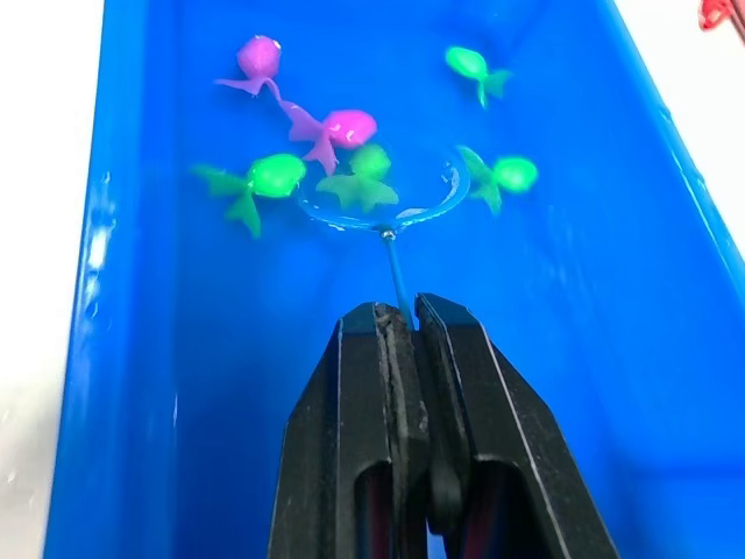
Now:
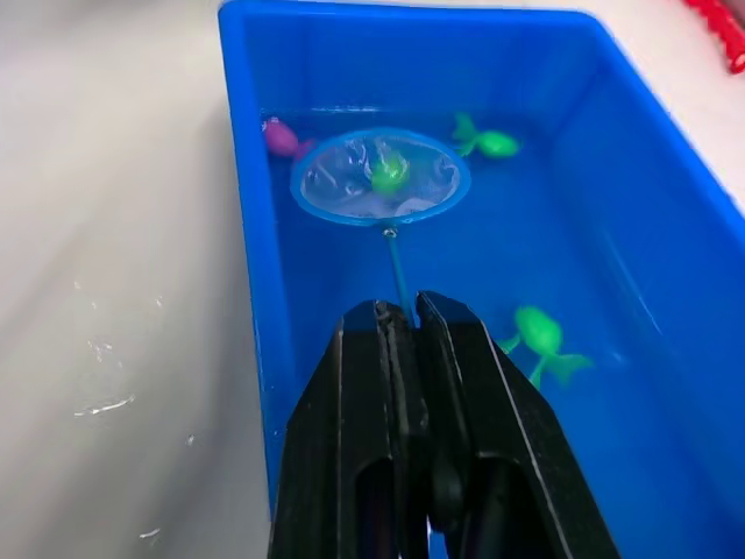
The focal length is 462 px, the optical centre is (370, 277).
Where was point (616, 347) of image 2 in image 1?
[536, 288]
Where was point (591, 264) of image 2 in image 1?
[526, 203]
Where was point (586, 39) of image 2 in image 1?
out of view
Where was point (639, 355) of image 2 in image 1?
[558, 298]
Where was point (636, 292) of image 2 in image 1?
[565, 234]
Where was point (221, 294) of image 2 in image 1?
hidden
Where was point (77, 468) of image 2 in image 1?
out of view
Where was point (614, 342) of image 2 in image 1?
[535, 283]
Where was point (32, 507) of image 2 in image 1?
out of view
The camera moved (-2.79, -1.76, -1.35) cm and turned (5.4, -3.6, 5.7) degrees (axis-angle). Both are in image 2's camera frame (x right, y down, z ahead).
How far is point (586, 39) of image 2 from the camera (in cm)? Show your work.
Match in image 1: out of view, so can't triangulate
Depth by eye ~ 24.2 cm
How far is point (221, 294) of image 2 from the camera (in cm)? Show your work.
Match in image 1: hidden, so can't triangulate
Depth by eye ~ 22.2 cm
